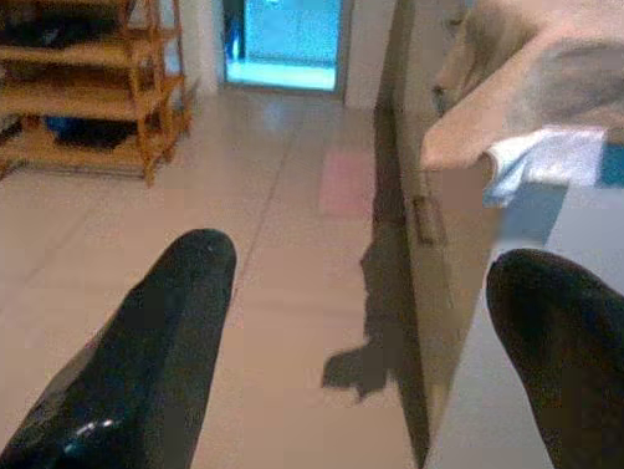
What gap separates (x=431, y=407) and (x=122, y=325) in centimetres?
87.0

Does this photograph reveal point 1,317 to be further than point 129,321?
Yes

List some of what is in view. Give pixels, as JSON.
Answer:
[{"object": "wooden shelf rack", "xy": [81, 81]}]

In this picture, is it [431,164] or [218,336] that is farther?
[431,164]

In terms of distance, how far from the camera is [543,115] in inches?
17.79

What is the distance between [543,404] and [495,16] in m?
0.593

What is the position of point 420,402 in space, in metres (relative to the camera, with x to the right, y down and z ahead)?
(0.216, 0.331, 1.005)

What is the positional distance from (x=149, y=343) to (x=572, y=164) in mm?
489

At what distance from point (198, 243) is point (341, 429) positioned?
92.9cm

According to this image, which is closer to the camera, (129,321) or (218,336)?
(129,321)

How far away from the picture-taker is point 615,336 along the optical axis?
0.068 m

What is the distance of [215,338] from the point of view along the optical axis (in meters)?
0.088

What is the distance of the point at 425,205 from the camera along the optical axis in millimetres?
1043

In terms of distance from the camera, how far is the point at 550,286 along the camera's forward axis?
0.082 m

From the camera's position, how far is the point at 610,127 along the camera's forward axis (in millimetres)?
456

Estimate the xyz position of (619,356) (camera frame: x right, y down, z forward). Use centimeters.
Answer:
(4.0, 1.6, 6.6)

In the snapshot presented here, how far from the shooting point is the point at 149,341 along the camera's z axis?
0.065 m

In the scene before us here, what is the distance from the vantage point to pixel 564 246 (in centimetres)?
55.6
